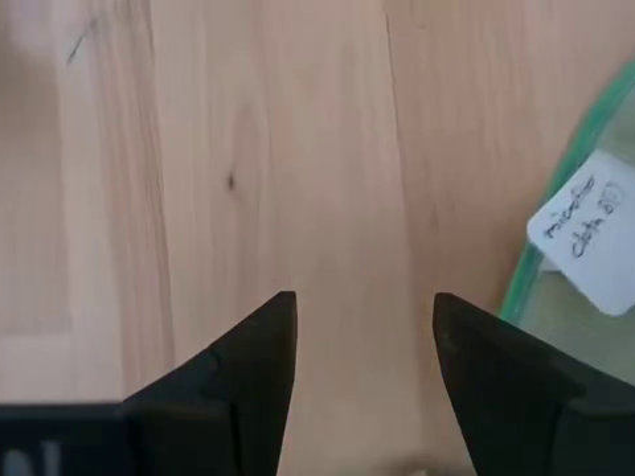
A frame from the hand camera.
true distance the spot at pixel (x=393, y=398) to the spot at pixel (x=606, y=127): 11.6 cm.
the spot at pixel (x=349, y=192) depth estimate: 15.7 cm.
lens-to-spot at pixel (x=56, y=187) distance: 18.8 cm.
true distance the spot at pixel (x=56, y=187) to the spot at pixel (x=232, y=70): 9.2 cm.
distance from camera to the spot at pixel (x=393, y=398): 15.3 cm.
the spot at pixel (x=459, y=25) camera distance: 14.7 cm.
depth of the spot at pixel (x=606, y=127): 13.5 cm.
camera-to-spot at pixel (x=232, y=70) distance: 16.8 cm.
